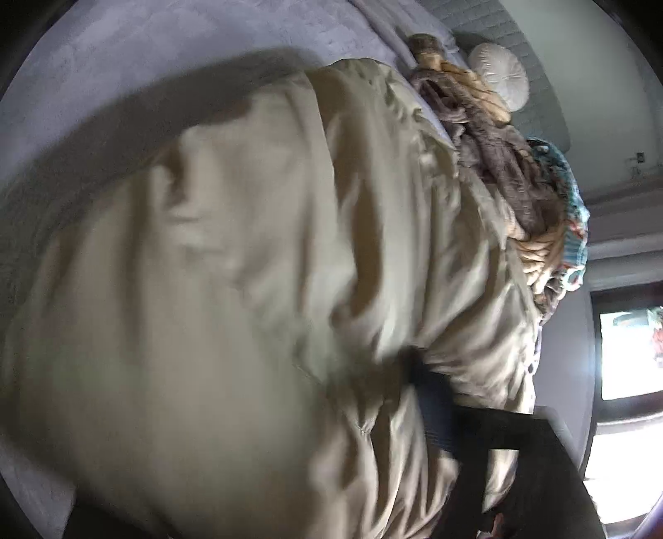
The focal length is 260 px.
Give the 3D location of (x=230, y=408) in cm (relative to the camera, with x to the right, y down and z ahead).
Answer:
(-2.6, 3.2, 5.5)

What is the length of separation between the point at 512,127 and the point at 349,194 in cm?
50.6

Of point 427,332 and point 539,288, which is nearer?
point 427,332

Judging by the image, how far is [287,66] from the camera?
0.404 feet

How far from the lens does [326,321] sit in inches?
3.09

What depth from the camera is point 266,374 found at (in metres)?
0.07

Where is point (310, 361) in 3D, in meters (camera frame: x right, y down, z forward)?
(-0.007, 0.024, 0.075)

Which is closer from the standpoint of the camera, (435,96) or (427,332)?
(427,332)

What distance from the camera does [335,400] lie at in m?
0.08

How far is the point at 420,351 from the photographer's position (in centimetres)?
9.3

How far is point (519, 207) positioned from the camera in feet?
1.20

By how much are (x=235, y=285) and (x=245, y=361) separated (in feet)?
0.07

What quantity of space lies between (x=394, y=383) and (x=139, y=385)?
81 mm

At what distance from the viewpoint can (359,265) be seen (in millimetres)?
83

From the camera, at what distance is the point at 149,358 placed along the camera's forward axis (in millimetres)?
46

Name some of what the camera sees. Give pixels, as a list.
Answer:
- lavender bedspread [124, 83]
- round white cushion [502, 74]
- beige puffer jacket [248, 269]

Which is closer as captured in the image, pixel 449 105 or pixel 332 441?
pixel 332 441
